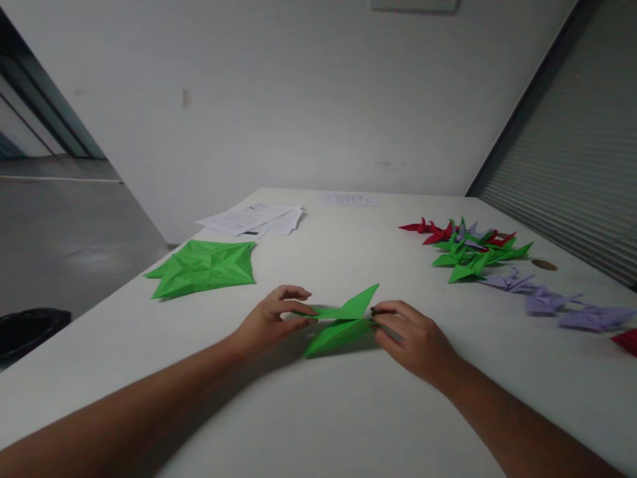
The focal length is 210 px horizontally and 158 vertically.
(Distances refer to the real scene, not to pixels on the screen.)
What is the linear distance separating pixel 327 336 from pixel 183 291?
32.9cm

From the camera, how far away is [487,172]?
98.6cm

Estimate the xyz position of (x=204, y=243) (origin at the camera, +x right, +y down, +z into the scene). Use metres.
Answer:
(-0.322, 0.018, 0.624)

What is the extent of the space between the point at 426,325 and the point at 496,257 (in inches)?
16.21

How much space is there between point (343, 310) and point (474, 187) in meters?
1.159

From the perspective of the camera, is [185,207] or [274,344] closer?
[274,344]

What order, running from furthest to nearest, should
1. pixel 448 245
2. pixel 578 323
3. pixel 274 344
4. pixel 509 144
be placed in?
pixel 509 144
pixel 448 245
pixel 578 323
pixel 274 344

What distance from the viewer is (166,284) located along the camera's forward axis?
47.2 cm

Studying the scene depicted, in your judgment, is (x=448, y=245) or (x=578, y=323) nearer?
(x=578, y=323)

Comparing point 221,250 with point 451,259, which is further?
point 221,250

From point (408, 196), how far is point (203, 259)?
3.087 ft

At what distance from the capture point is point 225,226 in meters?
0.732

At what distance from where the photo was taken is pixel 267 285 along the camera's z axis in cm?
48.4

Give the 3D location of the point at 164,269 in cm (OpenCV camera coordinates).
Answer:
(-35.7, 9.3, 51.9)

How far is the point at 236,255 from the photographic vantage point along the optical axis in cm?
57.3

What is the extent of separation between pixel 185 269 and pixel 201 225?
0.298 meters

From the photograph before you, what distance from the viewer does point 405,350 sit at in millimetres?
262

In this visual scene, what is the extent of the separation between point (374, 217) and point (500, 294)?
0.472 meters

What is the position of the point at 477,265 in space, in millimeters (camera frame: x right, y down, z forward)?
(379, 83, 474)

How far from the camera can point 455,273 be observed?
18.58 inches

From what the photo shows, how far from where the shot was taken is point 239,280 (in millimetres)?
493

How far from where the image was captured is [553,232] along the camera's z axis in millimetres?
683

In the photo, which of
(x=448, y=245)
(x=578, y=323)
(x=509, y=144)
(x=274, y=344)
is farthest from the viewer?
(x=509, y=144)
